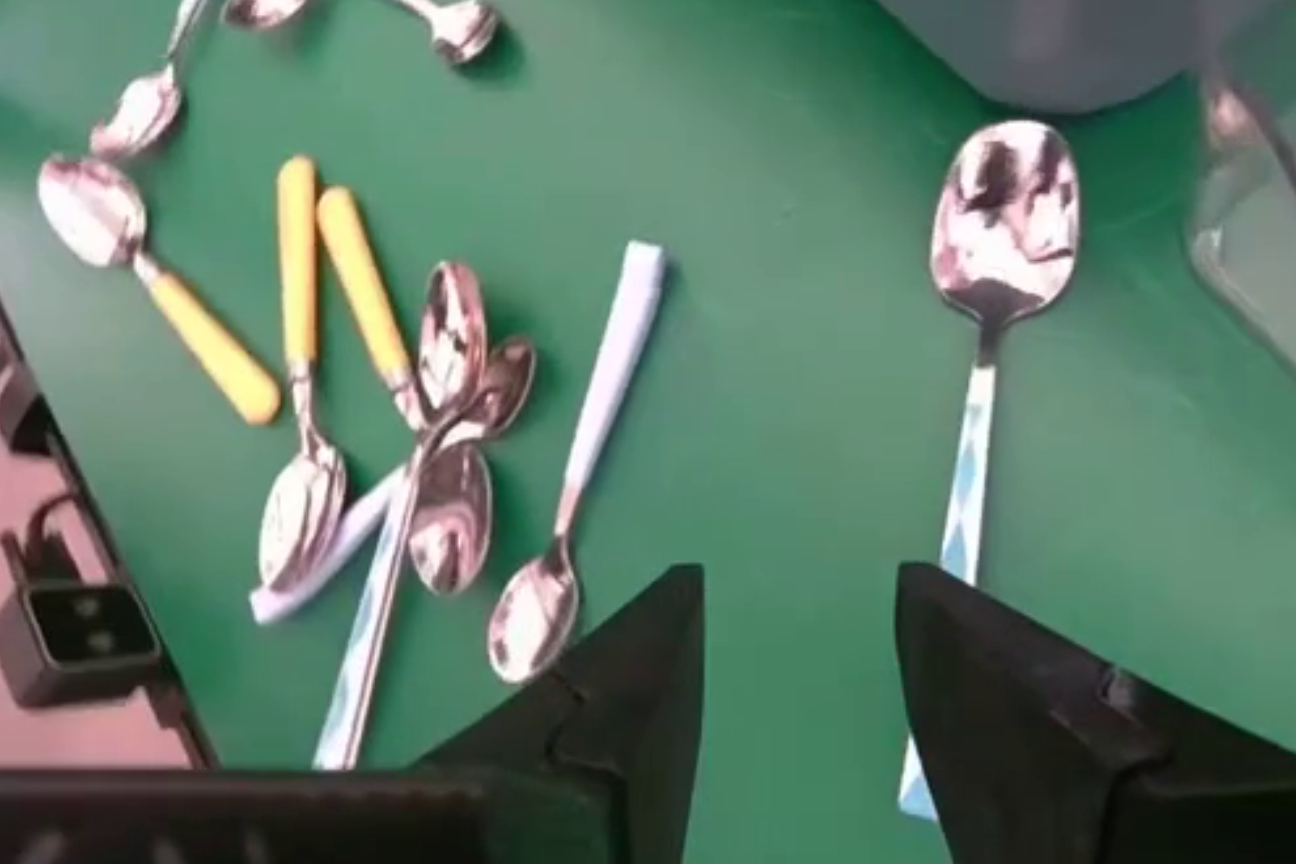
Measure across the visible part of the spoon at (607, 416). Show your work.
Actual span ≈ 15.3 cm
Endpoints: (509, 682), (665, 263)
Span in the image = √((665 - 509)² + (682 - 263)²) = 447 px
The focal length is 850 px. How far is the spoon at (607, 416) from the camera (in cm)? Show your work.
Depth = focal length · actual span / span in the image = 850 · 15.3 / 447 = 29.1 cm
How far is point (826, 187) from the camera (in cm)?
28.4
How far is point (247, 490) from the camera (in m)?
0.358
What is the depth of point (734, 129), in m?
0.301
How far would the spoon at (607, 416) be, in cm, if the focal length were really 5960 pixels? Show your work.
Depth = focal length · actual span / span in the image = 5960 · 15.3 / 447 = 204.0 cm
